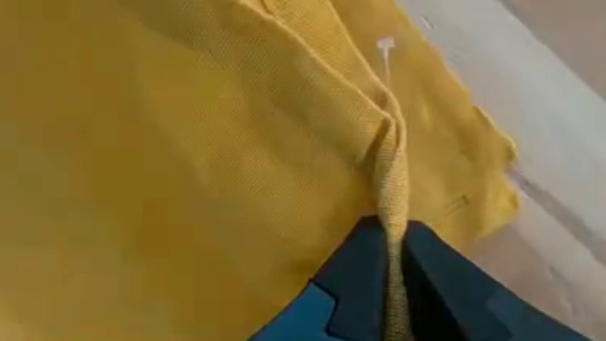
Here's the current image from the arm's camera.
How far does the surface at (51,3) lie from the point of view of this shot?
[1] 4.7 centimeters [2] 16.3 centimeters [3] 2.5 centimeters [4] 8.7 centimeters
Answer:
2
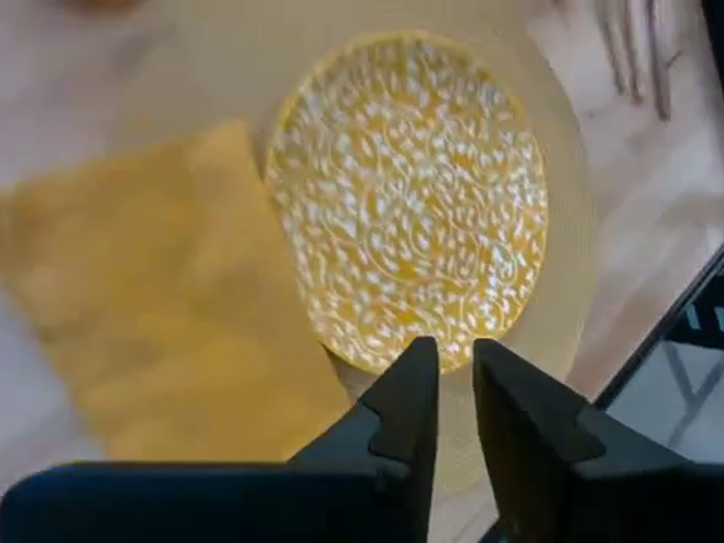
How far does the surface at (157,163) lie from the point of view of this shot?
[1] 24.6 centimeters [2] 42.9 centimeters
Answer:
1
